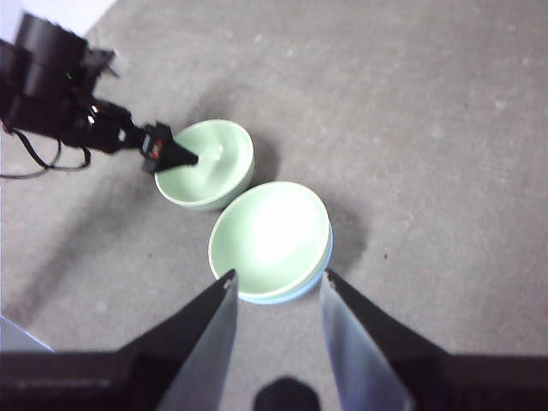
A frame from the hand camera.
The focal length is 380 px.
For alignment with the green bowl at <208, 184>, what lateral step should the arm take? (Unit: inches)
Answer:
The sideways correction needed to align the end effector with the green bowl at <208, 184> is 3.9 inches to the left.
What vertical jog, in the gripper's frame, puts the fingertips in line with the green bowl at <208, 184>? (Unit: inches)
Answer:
The up/down move of the end effector in its own frame that lines it up with the green bowl at <208, 184> is 3.8 inches down.
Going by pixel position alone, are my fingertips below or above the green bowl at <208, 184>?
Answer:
In the picture, the fingertips are below the green bowl at <208, 184>.
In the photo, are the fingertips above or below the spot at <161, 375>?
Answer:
The fingertips appear above the spot at <161, 375> in the photo.
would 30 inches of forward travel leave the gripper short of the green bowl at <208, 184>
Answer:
No
